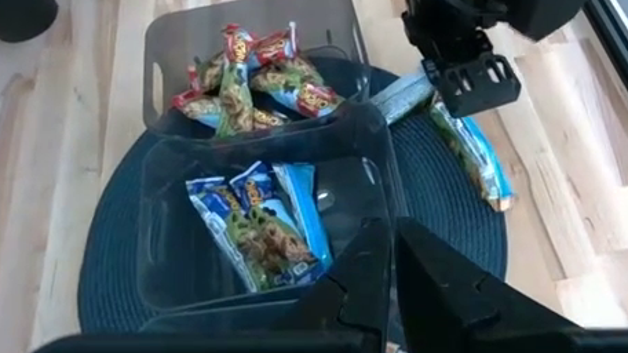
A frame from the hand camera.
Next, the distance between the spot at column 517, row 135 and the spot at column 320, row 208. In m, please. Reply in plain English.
Around 0.20 m.
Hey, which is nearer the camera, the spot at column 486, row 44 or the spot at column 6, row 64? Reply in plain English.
Looks like the spot at column 486, row 44.
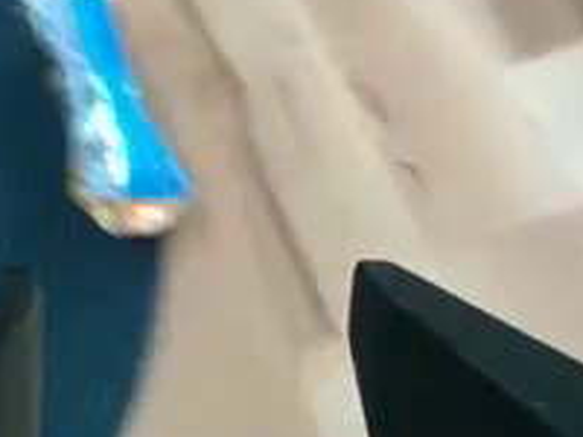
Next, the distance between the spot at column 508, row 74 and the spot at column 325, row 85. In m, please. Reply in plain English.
Around 0.06 m.
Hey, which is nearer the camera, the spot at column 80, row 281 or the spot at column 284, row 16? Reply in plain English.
Looks like the spot at column 80, row 281.
